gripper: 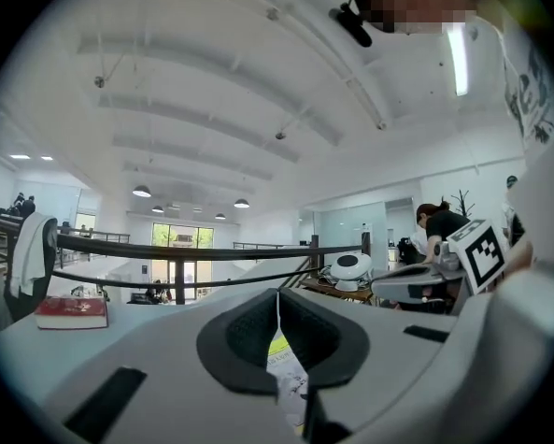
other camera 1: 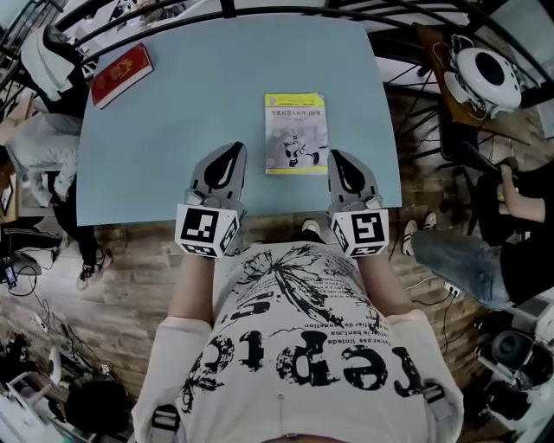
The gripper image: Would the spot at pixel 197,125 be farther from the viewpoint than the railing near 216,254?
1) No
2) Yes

2

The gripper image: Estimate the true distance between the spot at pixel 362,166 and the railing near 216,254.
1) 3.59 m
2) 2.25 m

1

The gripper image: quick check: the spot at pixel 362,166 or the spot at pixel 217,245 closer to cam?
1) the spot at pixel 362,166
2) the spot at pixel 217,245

1

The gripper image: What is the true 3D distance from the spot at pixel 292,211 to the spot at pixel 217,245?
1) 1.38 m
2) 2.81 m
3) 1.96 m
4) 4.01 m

4

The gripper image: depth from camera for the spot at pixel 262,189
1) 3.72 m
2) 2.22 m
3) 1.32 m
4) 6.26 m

4

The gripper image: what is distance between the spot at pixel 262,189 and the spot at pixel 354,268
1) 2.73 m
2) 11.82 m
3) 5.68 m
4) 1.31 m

3

